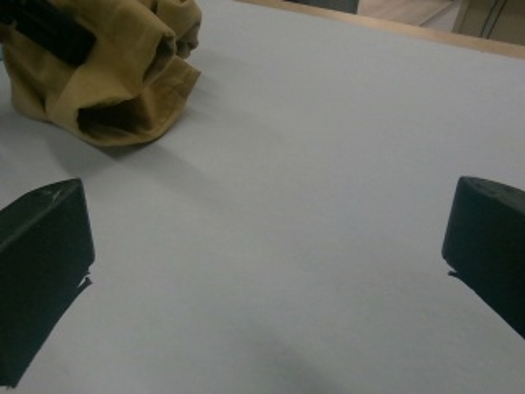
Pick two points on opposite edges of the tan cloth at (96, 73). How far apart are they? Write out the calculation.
True size ≈ 14.2 cm
Edges: (9, 73), (199, 73)
Size in pixels = 199 - 9 = 190 px
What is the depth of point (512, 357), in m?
0.138
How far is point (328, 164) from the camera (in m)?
0.234
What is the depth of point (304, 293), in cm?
16.4
